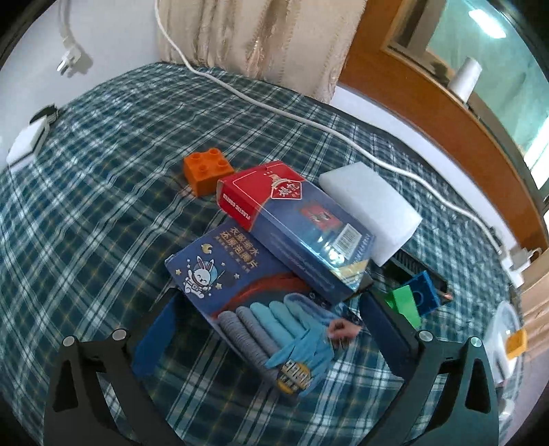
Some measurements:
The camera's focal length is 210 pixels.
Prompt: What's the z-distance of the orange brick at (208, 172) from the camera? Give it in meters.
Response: 0.148

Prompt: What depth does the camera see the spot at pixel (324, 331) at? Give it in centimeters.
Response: 9.5

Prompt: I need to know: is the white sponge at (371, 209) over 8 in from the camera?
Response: No.

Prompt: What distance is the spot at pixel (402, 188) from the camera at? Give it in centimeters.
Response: 23.7

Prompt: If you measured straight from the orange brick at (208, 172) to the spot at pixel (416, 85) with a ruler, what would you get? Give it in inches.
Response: 15.6

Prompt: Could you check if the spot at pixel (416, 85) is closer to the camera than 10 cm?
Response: No.

